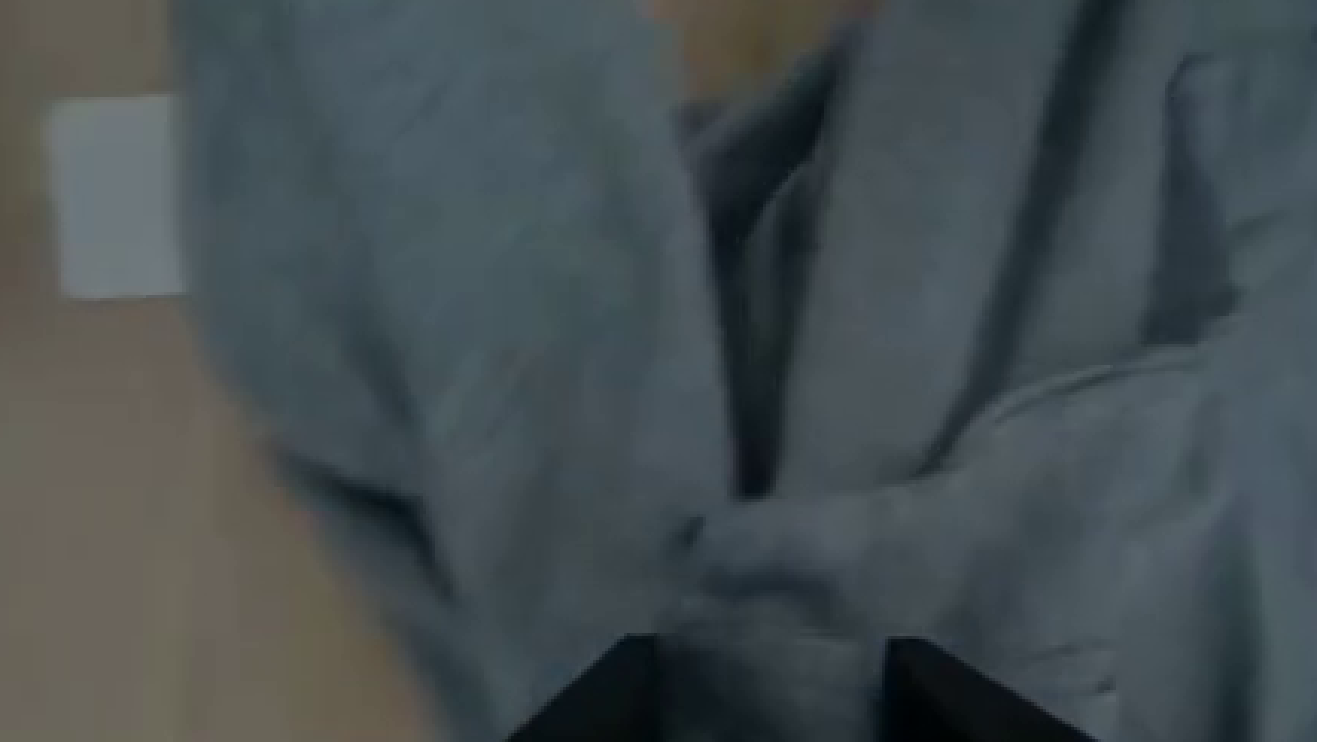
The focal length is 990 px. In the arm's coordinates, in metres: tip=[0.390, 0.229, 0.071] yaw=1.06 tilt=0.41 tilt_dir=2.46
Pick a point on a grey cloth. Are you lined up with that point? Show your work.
Grey cloth: pixel (1263, 165)
Where the gripper would land: (709, 621)
Error right in the picture: about 0.122 m
Error up in the picture: about 0.096 m
Picture right, in the arm's axes = (cos(yaw), sin(yaw)) = (cos(1.06), sin(1.06)) = (0.489, 0.872)
Picture up, in the arm's axes = (-sin(yaw), cos(yaw)) = (-0.872, 0.489)
Move = error right * picture right + error up * picture up = 0.122 * (0.489, 0.872) + 0.096 * (-0.872, 0.489) = (-0.024, 0.153) m
New position = tip + move = (0.390, 0.229) + (-0.024, 0.153) = (0.366, 0.382) m
Distance to move = sqrt((-0.024)^2 + 0.153^2) = 0.155 m
Lined up (within 0.02 m)? 0.155 >= 0.02, so no
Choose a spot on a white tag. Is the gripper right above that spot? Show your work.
White tag: pixel (107, 135)
Where the gripper would land: (709, 621)
Error right in the picture: about -0.108 m
Error up in the picture: about 0.087 m
Picture right, in the arm's axes = (cos(yaw), sin(yaw)) = (cos(1.06), sin(1.06)) = (0.489, 0.872)
Picture up, in the arm's axes = (-sin(yaw), cos(yaw)) = (-0.872, 0.489)
Move = error right * picture right + error up * picture up = -0.108 * (0.489, 0.872) + 0.087 * (-0.872, 0.489) = (-0.129, -0.052) m
New position = tip + move = (0.390, 0.229) + (-0.129, -0.052) = (0.261, 0.177) m
Distance to move = sqrt((-0.129)^2 + (-0.052)^2) = 0.139 m
Lined up (within 0.02 m)? 0.139 >= 0.02, so no
